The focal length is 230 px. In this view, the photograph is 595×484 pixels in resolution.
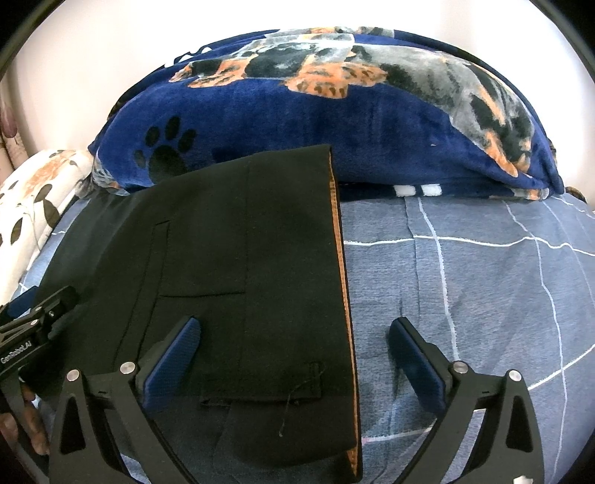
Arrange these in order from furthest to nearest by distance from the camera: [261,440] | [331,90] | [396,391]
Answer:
[331,90]
[396,391]
[261,440]

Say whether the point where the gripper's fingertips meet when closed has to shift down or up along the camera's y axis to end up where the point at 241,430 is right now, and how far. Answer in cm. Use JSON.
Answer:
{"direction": "down", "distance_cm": 3.3}

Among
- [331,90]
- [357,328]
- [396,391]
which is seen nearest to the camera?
[396,391]

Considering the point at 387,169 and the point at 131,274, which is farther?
the point at 387,169

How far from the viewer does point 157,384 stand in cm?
6.1

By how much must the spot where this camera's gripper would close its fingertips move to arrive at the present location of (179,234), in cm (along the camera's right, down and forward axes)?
(-7.6, -4.9, 0.5)

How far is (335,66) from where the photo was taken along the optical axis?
5.45 inches

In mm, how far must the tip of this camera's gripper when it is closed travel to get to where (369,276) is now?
49

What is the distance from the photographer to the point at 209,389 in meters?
0.082

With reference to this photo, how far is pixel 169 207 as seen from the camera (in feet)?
0.482

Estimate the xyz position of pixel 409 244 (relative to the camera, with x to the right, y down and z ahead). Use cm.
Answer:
(7.9, -0.7, 14.7)

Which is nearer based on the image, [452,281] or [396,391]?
[396,391]

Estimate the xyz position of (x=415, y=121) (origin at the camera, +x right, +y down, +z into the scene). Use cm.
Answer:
(9.0, -10.0, 13.5)

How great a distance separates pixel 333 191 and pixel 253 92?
0.376 feet

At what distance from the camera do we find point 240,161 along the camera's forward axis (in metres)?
0.136

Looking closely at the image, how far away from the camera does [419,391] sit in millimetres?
68

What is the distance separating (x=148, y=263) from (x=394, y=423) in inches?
6.79

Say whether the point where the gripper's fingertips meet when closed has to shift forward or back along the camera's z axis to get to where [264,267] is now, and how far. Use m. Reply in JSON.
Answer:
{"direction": "back", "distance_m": 0.022}

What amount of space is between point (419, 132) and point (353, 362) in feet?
0.534

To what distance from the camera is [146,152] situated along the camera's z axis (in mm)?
173

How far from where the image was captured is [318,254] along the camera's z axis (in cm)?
10.2

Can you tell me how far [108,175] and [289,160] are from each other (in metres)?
0.249

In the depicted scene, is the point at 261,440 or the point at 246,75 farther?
the point at 246,75

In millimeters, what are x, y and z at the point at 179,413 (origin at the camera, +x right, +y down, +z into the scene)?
(-53, 73, 76)

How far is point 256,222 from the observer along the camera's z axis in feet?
0.384

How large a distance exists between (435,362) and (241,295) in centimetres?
8.9

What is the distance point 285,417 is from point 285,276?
61mm
